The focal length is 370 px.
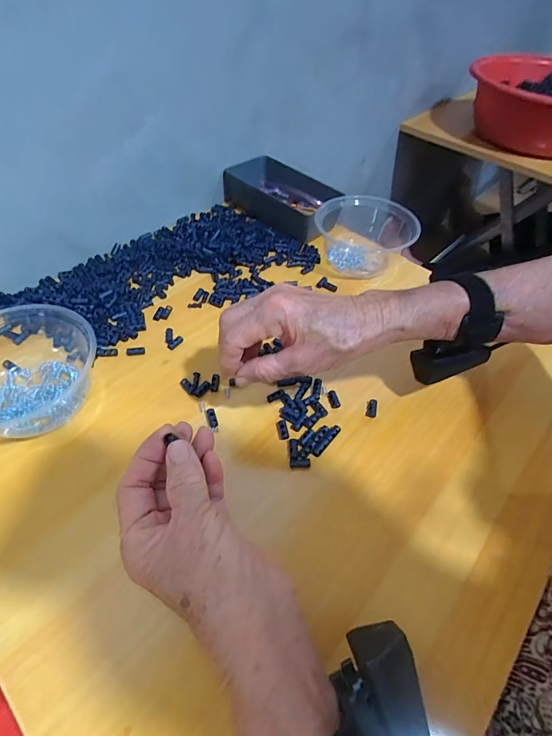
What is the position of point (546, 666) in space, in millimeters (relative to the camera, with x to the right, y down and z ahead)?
(184, 203, 255)

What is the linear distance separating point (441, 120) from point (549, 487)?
935 millimetres

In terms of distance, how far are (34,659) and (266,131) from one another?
0.912 m

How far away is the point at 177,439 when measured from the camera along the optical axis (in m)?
0.247

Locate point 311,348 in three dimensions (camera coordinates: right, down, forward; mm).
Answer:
(27, -15, 281)

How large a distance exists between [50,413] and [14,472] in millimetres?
56

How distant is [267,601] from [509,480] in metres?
0.267

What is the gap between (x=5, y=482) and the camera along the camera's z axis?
31.9 cm

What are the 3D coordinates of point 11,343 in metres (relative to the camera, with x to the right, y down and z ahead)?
(-0.290, -0.027, 0.410)

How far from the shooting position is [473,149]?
2.717ft

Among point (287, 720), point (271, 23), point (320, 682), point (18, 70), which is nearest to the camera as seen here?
point (287, 720)

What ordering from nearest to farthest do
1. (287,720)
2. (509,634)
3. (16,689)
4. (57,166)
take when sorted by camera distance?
(287,720)
(16,689)
(509,634)
(57,166)

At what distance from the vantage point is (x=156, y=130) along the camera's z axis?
463 millimetres

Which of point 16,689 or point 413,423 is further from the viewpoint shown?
point 413,423

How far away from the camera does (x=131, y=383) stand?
1.282 feet

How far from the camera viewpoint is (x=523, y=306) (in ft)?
0.994

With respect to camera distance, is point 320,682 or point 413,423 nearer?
point 320,682

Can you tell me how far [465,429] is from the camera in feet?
1.230

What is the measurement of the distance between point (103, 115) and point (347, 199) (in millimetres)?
317

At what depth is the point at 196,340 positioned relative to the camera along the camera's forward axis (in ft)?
1.402

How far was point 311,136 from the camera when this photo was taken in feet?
2.718

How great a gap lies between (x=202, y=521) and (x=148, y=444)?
0.222 feet

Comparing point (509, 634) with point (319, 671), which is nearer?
point (319, 671)
